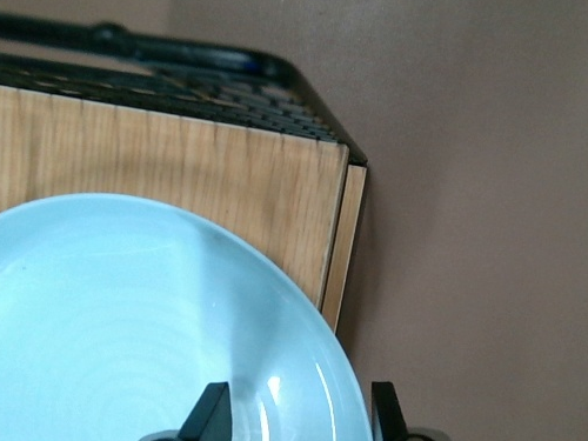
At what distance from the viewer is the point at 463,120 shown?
0.29m

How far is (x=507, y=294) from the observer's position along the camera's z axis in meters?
0.30

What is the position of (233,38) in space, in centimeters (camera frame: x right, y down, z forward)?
(-4.0, -12.3, 31.6)

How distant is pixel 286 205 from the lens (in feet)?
0.54

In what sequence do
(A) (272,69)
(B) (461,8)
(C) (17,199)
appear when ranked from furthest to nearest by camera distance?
(B) (461,8) > (C) (17,199) > (A) (272,69)

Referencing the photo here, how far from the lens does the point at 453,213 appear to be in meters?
0.30

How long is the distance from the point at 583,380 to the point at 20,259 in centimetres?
33.4

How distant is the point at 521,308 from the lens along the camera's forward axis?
296 millimetres

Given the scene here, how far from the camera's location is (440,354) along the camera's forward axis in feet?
1.02

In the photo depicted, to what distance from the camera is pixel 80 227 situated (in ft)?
0.53

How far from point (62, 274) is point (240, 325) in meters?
0.07

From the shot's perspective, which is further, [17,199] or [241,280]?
[17,199]

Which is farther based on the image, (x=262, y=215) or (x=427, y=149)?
(x=427, y=149)

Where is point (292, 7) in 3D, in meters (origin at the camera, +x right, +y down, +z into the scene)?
(-0.001, -0.141, 0.306)

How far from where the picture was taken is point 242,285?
15.8cm

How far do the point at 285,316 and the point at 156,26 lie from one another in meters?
0.26

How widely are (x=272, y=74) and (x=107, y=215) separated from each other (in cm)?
10.2

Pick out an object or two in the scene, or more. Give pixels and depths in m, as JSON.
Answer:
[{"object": "plate", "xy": [127, 331], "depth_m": 0.170}]
